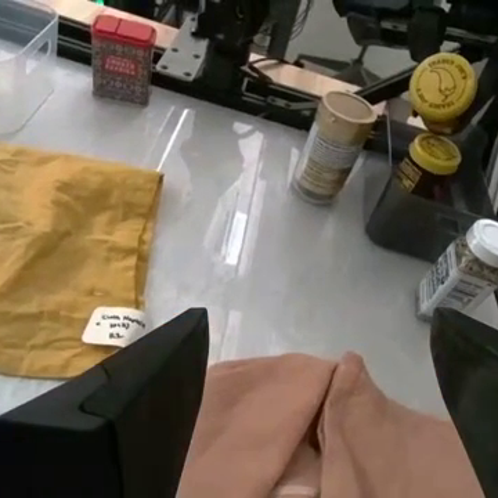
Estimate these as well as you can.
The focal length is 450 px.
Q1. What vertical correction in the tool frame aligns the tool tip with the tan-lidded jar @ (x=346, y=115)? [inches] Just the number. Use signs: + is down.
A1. -1.3

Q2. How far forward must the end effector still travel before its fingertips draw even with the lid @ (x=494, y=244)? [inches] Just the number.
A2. 9.9

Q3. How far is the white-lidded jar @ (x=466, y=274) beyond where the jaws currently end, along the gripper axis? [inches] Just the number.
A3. 10.1

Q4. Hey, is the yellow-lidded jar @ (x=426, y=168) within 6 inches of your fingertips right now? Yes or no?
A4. no

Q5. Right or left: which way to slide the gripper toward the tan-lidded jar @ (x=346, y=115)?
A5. right

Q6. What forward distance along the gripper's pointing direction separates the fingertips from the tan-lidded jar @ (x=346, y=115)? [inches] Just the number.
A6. 14.2

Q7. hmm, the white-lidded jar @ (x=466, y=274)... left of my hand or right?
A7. right

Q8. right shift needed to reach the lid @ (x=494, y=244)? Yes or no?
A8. yes

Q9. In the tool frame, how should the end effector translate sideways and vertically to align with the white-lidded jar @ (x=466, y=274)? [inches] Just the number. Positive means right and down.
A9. [5.7, 3.6]

